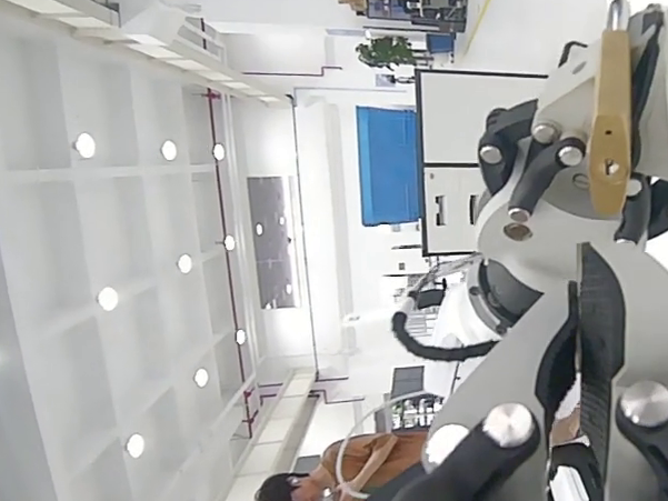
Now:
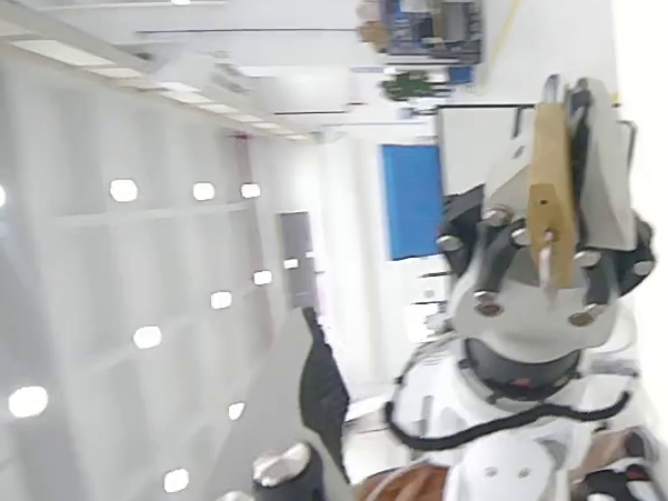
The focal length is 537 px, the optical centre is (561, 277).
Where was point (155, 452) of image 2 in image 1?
[114, 416]
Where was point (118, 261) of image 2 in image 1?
[79, 219]
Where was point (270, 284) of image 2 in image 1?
[236, 250]
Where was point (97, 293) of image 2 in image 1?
[57, 252]
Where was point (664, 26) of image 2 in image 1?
out of view
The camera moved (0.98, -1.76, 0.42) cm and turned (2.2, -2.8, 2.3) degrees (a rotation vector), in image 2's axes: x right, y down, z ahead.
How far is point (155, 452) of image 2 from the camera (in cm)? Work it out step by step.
Same point in image 1: (114, 416)
Lens distortion: too large to triangulate
Depth ≈ 402.1 cm
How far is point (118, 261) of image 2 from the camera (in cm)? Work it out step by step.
Same point in image 1: (79, 219)
Lens distortion: too large to triangulate
Depth ≈ 383.3 cm
